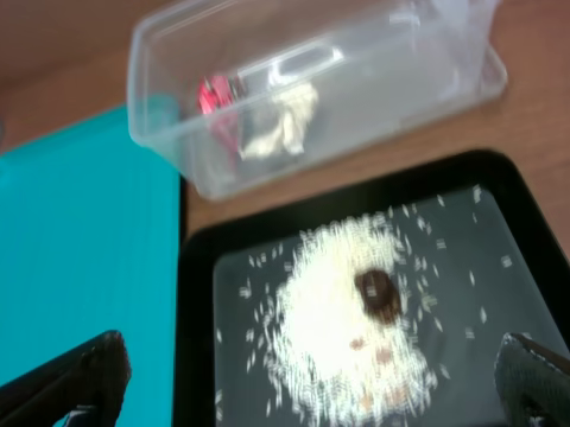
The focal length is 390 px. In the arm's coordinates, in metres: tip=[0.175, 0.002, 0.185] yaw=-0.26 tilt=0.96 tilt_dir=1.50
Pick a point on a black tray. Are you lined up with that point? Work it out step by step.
Black tray: at (477, 167)
Going straight down, the gripper lands at: (385, 400)
Error right in the picture ≈ 0.086 m
Error up in the picture ≈ 0.162 m
Picture right, in the arm's axes = (cos(yaw), sin(yaw)) = (cos(-0.26), sin(-0.26)) = (0.966, -0.257)
Picture up, in the arm's axes = (-sin(yaw), cos(yaw)) = (0.257, 0.966)
Move = error right * picture right + error up * picture up = 0.086 * (0.966, -0.257) + 0.162 * (0.257, 0.966) = (0.125, 0.134) m
New position = tip + move = (0.175, 0.002) + (0.125, 0.134) = (0.300, 0.136) m
Distance to move = sqrt(0.125^2 + 0.134^2) = 0.183 m
Lined up (within 0.02 m)? 0.183 >= 0.02, so no
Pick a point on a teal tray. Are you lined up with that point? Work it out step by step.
Teal tray: at (58, 273)
Going straight down, the gripper lands at: (385, 400)
Error right in the picture ≈ -0.327 m
Error up in the picture ≈ 0.120 m
Picture right, in the arm's axes = (cos(yaw), sin(yaw)) = (cos(-0.26), sin(-0.26)) = (0.966, -0.257)
Picture up, in the arm's axes = (-sin(yaw), cos(yaw)) = (0.257, 0.966)
Move = error right * picture right + error up * picture up = -0.327 * (0.966, -0.257) + 0.120 * (0.257, 0.966) = (-0.285, 0.200) m
New position = tip + move = (0.175, 0.002) + (-0.285, 0.200) = (-0.110, 0.202) m
Distance to move = sqrt((-0.285)^2 + 0.200^2) = 0.348 m
Lined up (within 0.02 m)? 0.348 >= 0.02, so no
